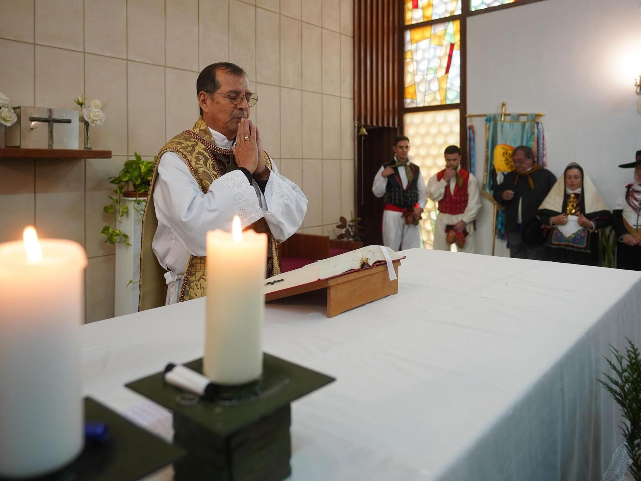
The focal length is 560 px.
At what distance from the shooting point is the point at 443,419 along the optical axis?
0.88 m

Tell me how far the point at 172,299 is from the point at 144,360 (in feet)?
3.99

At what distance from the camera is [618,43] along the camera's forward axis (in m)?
5.83

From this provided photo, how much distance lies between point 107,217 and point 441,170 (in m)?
4.13

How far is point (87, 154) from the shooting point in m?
3.76

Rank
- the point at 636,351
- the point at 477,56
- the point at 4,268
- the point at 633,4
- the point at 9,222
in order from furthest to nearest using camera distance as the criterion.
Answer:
the point at 477,56 > the point at 633,4 > the point at 9,222 > the point at 636,351 > the point at 4,268

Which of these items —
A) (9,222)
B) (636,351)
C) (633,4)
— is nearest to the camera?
(636,351)

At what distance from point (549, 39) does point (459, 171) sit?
5.65 ft

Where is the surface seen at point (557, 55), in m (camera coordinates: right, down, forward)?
(2.61, -2.05, 6.21)

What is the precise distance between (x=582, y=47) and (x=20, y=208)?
570 centimetres

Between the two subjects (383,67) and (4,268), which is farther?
(383,67)

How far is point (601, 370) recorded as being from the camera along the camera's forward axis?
146 cm

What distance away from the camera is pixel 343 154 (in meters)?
6.78

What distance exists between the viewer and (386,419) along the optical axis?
2.87 feet

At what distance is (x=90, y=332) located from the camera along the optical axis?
4.28 ft

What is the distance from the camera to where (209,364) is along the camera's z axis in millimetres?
645

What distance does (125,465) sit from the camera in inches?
20.3

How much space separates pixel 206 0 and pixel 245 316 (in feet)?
16.5

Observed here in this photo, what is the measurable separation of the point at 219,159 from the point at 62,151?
181cm

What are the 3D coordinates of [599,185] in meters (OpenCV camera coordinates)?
(2.98, -0.59, 6.02)

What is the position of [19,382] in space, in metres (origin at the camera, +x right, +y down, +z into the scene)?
(-0.25, 0.12, 0.45)

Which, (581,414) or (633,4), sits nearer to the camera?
(581,414)
